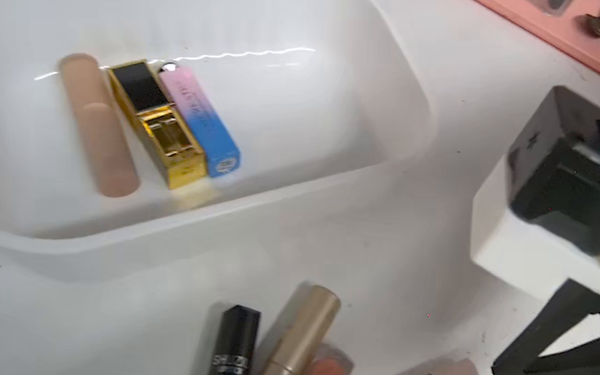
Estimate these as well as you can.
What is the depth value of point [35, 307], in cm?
27.7 cm
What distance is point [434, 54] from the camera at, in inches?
16.5 in
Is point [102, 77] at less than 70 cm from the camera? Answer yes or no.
yes
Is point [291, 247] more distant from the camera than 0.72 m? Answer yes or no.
no
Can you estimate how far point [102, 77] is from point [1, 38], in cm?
4.8 cm
